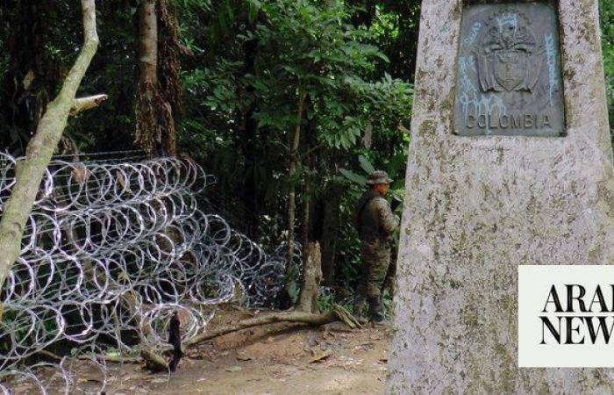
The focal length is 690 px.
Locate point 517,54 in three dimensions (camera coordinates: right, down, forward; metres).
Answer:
(1.05, -0.71, 3.47)

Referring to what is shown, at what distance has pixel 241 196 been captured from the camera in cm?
973

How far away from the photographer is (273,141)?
9.20 m

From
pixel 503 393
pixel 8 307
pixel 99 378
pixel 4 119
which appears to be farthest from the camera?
pixel 4 119

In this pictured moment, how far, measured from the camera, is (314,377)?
5809mm

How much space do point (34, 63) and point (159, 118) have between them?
1.36 meters

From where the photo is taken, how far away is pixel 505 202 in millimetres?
3445

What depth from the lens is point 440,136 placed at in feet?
11.5

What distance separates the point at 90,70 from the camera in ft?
30.8

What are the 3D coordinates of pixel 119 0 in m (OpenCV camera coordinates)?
(-2.16, -2.27, 8.01)

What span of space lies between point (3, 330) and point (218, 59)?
4785 millimetres

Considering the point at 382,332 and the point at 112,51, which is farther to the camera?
the point at 112,51

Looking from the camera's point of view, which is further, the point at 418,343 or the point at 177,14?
the point at 177,14

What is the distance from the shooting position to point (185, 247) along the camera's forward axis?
277 inches

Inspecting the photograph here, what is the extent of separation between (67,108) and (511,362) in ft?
8.78

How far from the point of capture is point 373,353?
6539 mm

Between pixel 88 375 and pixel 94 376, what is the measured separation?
2.5 inches

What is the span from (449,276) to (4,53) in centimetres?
811

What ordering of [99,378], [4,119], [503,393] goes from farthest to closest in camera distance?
[4,119] > [99,378] > [503,393]

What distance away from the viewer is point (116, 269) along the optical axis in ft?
23.9

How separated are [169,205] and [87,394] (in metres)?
2.90

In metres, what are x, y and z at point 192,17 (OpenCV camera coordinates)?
(-1.54, -2.41, 9.34)
